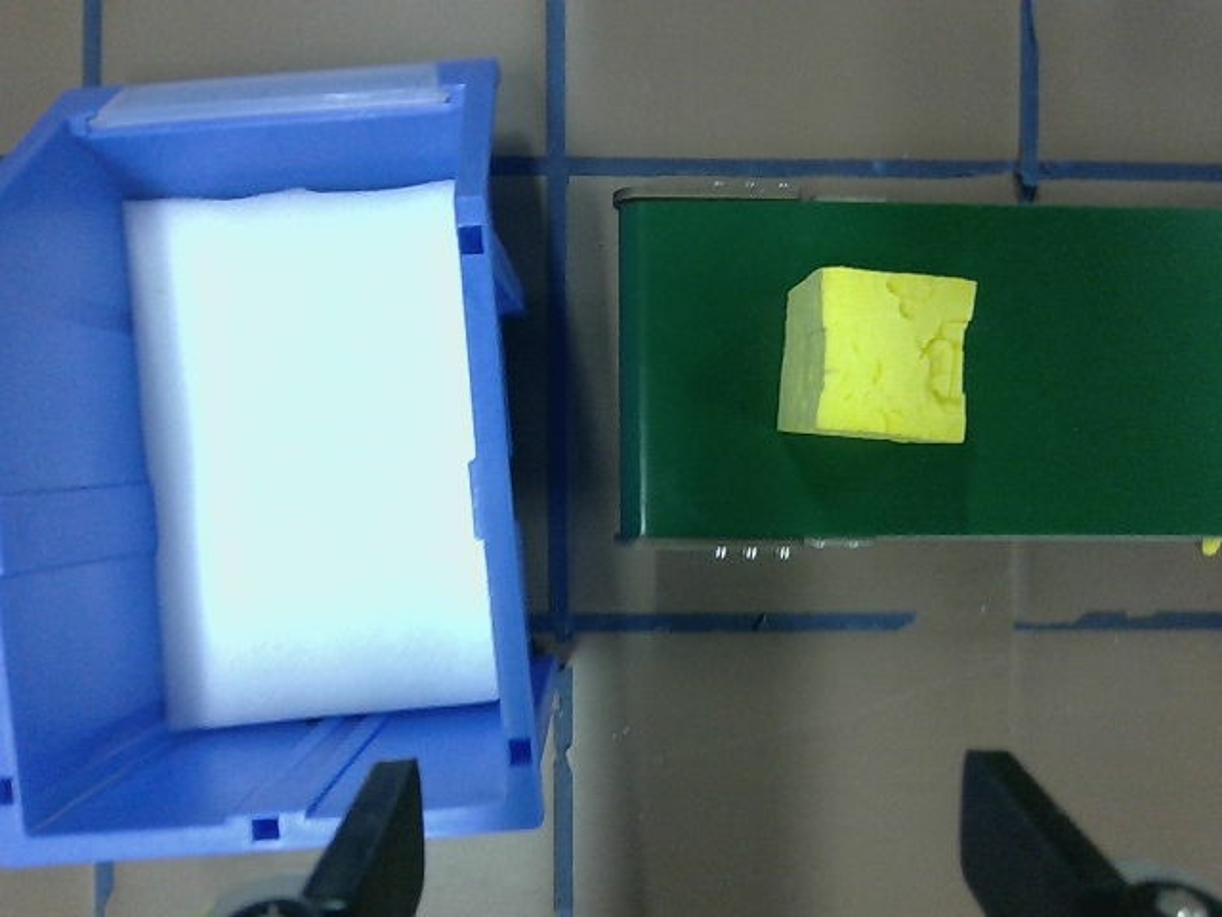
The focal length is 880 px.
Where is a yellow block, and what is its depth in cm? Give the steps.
Pixel: (871, 367)
Endpoints: (785, 347), (964, 361)
Size in the image = √((964 − 785)² + (361 − 347)²) = 180 px
Actual size ≈ 7.2 cm
Distance from the camera = focal length × actual size / size in the image = 880 × 7.2 / 180 = 35.2 cm
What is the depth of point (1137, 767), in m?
0.461
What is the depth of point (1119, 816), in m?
0.461
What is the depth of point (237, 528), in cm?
42.1
